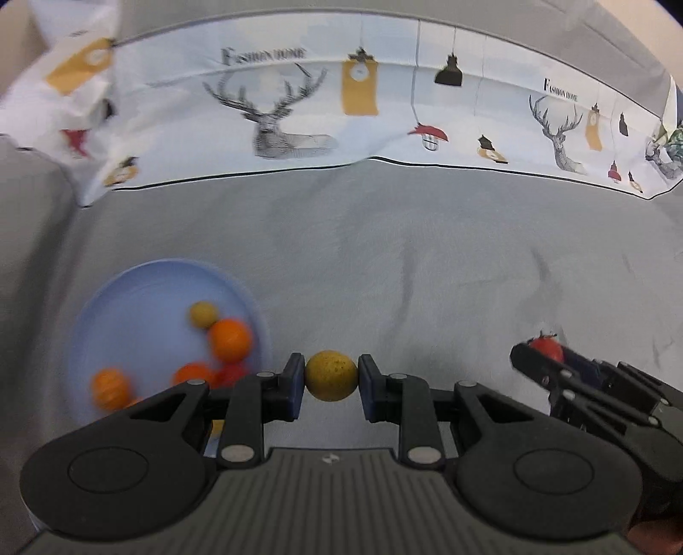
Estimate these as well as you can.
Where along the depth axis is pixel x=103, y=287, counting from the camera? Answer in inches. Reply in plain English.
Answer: Pixel x=103, y=287 lies at roughly 9.9 in from the camera.
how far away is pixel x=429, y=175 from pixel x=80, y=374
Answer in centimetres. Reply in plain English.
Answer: distance from pixel x=80, y=374 to pixel x=429, y=175 is roughly 48.7 cm
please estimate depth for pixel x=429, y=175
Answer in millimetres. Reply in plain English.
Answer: The distance from the camera to pixel x=429, y=175 is 422 mm.
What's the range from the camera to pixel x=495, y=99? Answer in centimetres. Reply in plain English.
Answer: The distance between the lens and pixel x=495, y=99 is 48.2 cm.
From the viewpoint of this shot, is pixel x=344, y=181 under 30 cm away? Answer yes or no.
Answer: No
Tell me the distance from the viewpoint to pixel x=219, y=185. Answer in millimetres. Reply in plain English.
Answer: Pixel x=219, y=185 appears at a camera distance of 373 mm.
